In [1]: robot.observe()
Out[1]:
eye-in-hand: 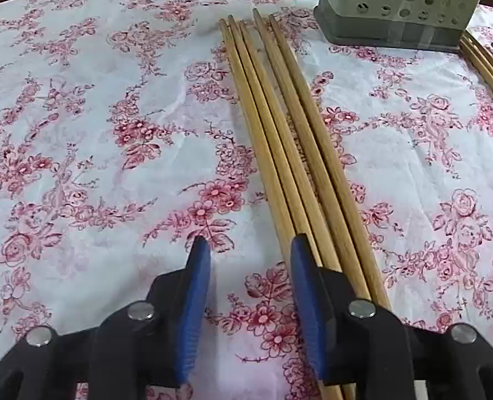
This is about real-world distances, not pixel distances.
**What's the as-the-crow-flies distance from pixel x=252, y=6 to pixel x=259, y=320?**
Approx. 24.2 centimeters

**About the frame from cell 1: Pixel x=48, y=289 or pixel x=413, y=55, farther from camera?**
Pixel x=413, y=55

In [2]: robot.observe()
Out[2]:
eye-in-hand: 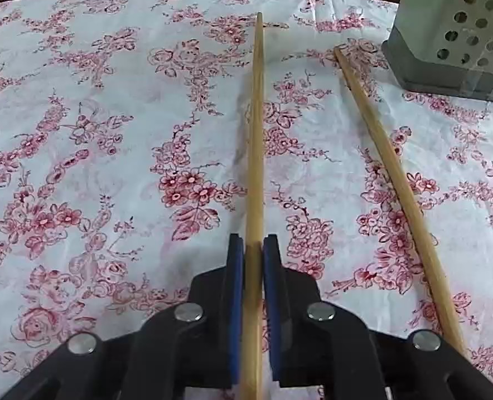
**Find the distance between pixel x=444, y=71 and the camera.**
Approx. 18.5 centimeters

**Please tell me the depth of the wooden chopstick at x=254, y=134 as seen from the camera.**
Approx. 16.2 centimeters

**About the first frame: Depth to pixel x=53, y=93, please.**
Approx. 18.7 centimeters

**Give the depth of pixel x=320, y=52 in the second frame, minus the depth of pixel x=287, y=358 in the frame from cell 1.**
9.5 centimeters

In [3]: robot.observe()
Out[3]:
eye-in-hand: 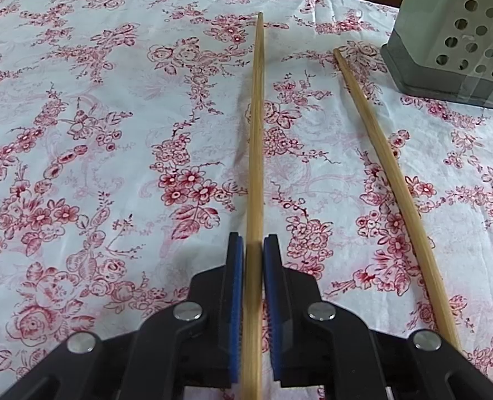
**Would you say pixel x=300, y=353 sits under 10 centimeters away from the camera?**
Yes

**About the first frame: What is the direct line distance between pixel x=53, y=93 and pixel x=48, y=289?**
Approx. 12.9 centimeters

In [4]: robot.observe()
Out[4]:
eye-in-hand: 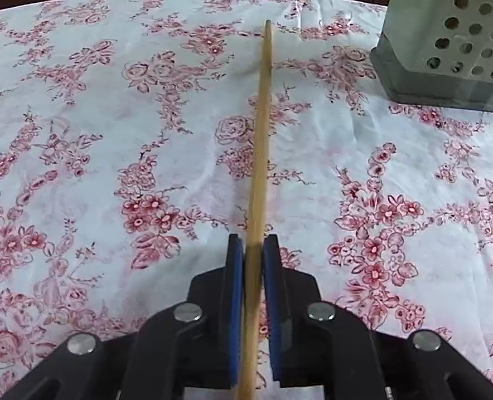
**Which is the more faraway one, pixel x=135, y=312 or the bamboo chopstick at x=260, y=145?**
The bamboo chopstick at x=260, y=145

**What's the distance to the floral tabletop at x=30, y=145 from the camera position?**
Approx. 15.8 centimeters

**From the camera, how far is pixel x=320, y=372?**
Approx. 6.7 centimeters

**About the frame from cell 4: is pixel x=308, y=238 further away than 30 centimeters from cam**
No

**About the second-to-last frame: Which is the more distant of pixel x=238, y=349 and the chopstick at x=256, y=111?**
The chopstick at x=256, y=111

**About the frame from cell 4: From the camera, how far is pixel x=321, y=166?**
Approx. 15.9 centimeters

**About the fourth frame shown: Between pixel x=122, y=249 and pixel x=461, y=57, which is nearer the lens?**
Pixel x=122, y=249

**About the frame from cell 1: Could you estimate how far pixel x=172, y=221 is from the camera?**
Approx. 14.6 centimeters

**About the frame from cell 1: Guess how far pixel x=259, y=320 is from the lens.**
Approx. 12.5 centimeters

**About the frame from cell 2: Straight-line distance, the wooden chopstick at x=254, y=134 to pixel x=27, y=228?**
Approx. 11.6 centimeters

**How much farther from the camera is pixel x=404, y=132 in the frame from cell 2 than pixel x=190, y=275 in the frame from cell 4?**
4.7 centimeters

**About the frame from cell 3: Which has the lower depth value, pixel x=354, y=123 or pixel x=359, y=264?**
Pixel x=359, y=264

